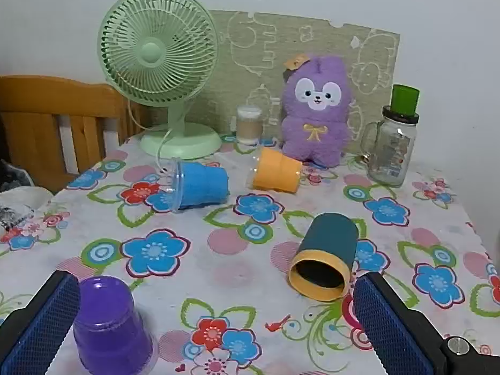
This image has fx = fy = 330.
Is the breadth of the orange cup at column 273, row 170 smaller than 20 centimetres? yes
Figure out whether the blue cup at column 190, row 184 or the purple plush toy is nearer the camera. the blue cup
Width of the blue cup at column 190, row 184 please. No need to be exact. 6 centimetres
